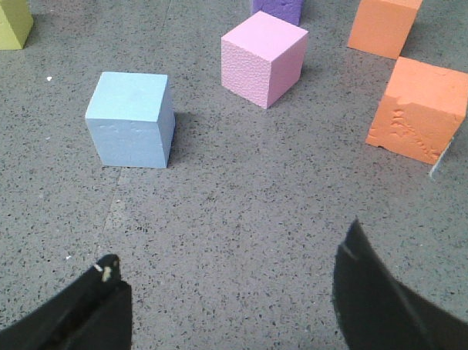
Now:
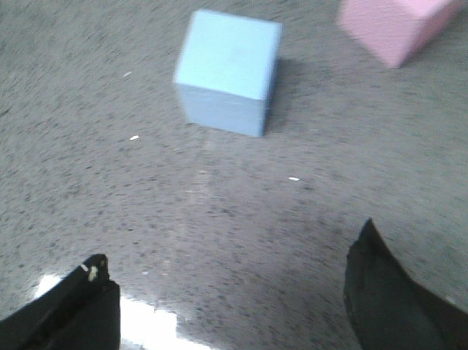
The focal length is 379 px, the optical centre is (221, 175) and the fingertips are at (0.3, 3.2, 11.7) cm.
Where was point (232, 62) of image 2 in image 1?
[133, 100]
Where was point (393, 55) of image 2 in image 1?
[263, 98]
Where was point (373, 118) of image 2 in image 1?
[255, 143]
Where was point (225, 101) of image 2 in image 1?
[130, 131]
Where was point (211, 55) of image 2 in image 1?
[115, 97]
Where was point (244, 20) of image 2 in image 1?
[142, 74]
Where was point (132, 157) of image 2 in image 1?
[52, 200]
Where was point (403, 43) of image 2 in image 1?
[267, 86]
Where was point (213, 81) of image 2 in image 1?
[117, 114]
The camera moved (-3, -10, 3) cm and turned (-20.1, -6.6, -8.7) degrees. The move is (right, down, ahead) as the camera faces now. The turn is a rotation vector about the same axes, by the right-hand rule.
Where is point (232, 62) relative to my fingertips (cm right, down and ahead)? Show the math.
In image 1: (133, 100)
Lens distortion: small
With the camera's turn undone = (133, 100) rotated by (20.1, 6.6, 8.7) degrees = (193, -63)
Parallax in y = -63 - 62 = -125 px
Pixels from centre = -63 - 175 = -238 px
Depth = (focal length * move down - pixels from centre * move ahead) / parallax = (379 * (-10) - (-238) * 3) / (-125) = (-3790 - (-714)) / (-125) = -3076 / (-125) = 24.6 cm
Right of the camera = (x - centre x) * depth / focal length = (232 - 221) * 24.6 / 379 = 0.7 cm
Down from the camera = (y - centre y) * depth / focal length = (62 - 175) * 24.6 / 379 = -7.3 cm
Offset = (right, down, depth) - fingertips = (0.7, -7.3, 24.6) - (0.3, 3.2, 11.7) = (0.4, -10.5, 12.9) cm
Would the fingertips close on that exact spot? no
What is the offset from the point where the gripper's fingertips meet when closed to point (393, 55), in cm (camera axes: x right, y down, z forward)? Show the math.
In image 1: (263, 98)
Lens distortion: small
With the camera's turn undone = (263, 98) rotated by (20.1, 6.6, 8.7) degrees = (343, -49)
Parallax in y = -49 - 55 = -104 px
Pixels from centre = -49 - 175 = -224 px
Depth = (focal length * move down - pixels from centre * move ahead) / parallax = (379 * (-10) - (-224) * 3) / (-104) = (-3790 - (-672)) / (-104) = -3118 / (-104) = 30.0 cm
Right of the camera: about 13.5 cm
Down from the camera: about -9.4 cm
Offset = (right, down, depth) - fingertips = (13.5, -9.4, 30.0) - (0.3, 3.2, 11.7) = (13.2, -12.6, 18.3) cm
Would the fingertips close on that exact spot? no
